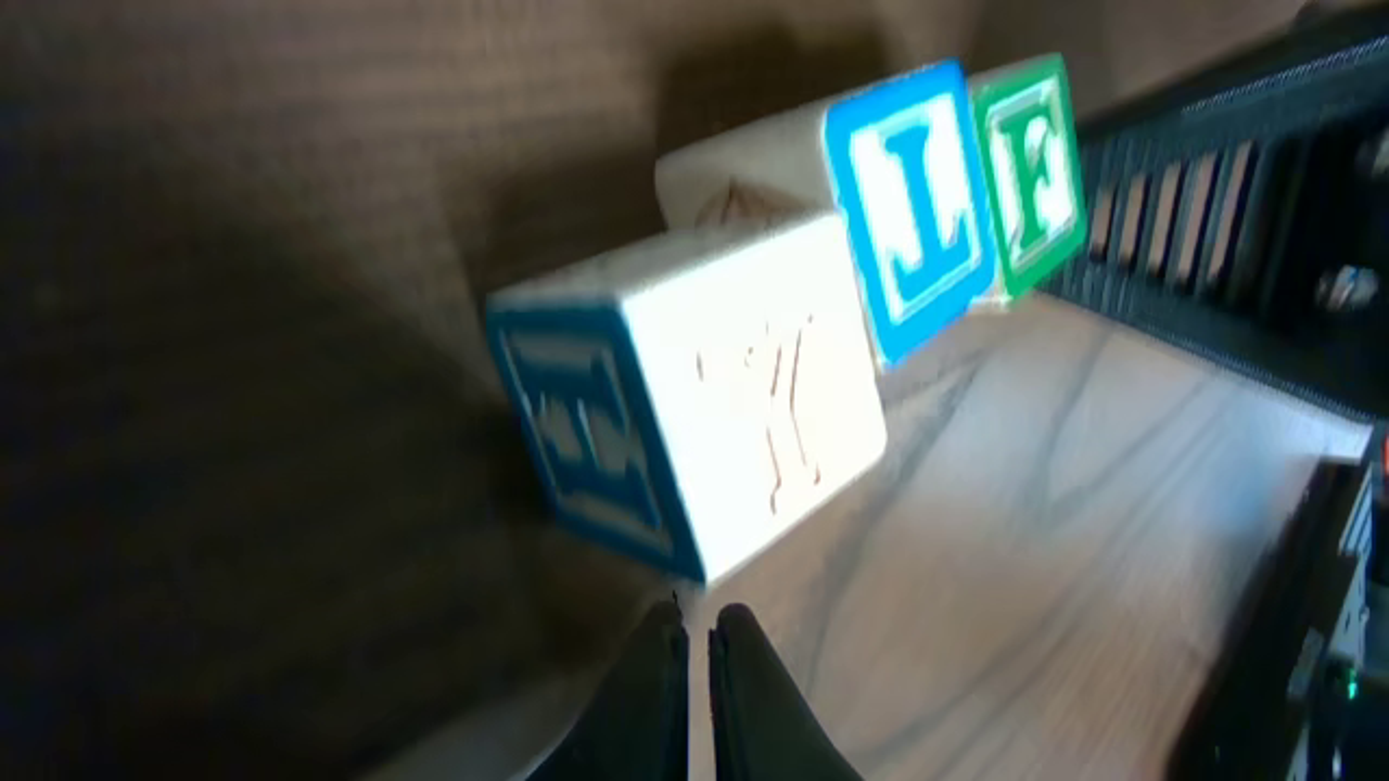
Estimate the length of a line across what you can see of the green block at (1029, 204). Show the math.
Physical size: about 3.2 cm
Endpoints: (1025, 62), (1032, 288)
Size in the image = sqrt((1032 - 1025)^2 + (288 - 62)^2) = 226 px
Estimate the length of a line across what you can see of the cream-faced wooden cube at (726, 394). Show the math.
Physical size: about 4.0 cm
Endpoints: (535, 458), (869, 347)
Size in the image = sqrt((869 - 535)^2 + (458 - 347)^2) = 352 px
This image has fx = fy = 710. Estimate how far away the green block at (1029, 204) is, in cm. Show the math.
Depth = focal length * physical size / size in the image = 710 * 3.2 / 226 = 10.1 cm
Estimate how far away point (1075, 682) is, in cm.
20.1
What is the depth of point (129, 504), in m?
0.062
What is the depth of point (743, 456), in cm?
6.9
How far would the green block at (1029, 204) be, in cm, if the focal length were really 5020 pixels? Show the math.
Depth = focal length * physical size / size in the image = 5020 * 3.2 / 226 = 71.1 cm
